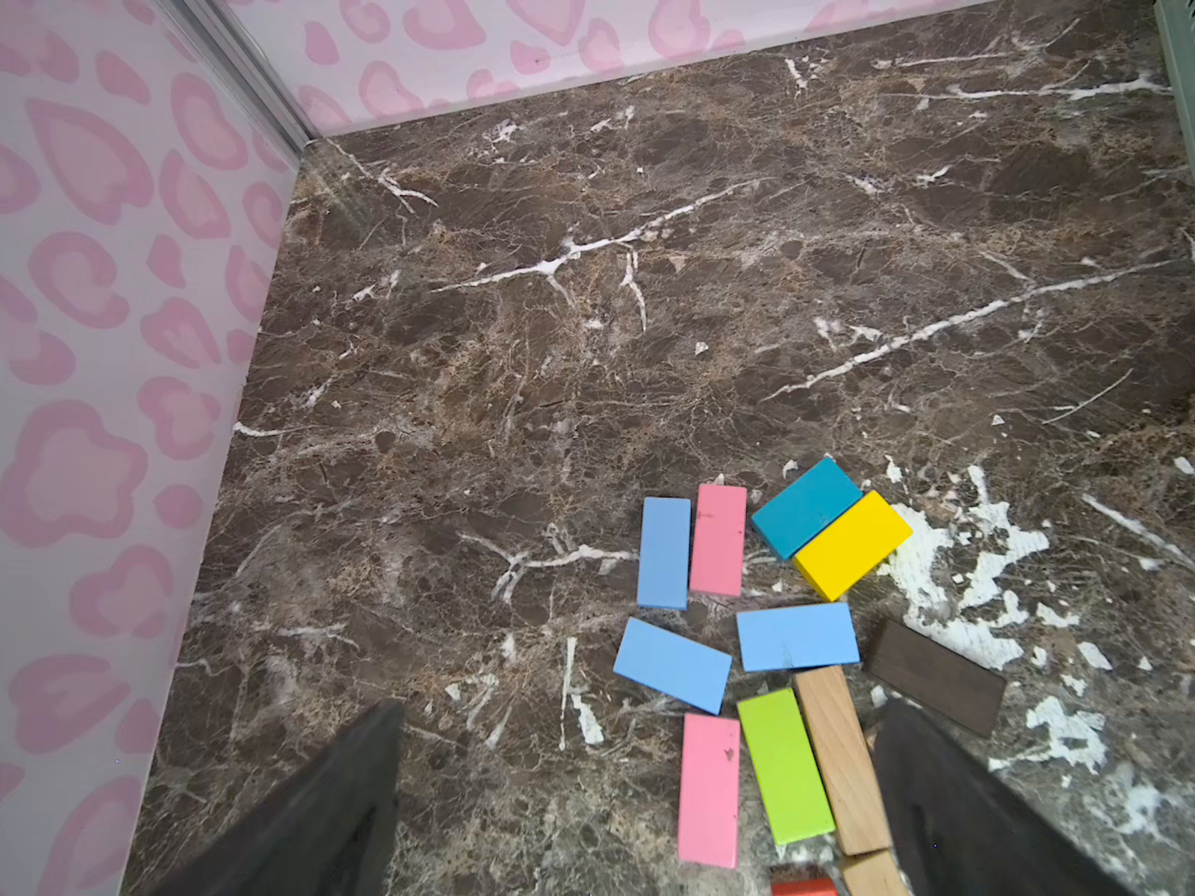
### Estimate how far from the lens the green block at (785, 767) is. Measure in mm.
249 mm

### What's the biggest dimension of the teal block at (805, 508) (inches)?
2.4 in

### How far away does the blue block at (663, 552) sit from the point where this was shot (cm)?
29.7 cm

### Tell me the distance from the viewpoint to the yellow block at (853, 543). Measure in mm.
283 mm

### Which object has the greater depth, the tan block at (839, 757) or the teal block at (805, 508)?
the teal block

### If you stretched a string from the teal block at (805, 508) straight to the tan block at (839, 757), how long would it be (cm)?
11.9 cm

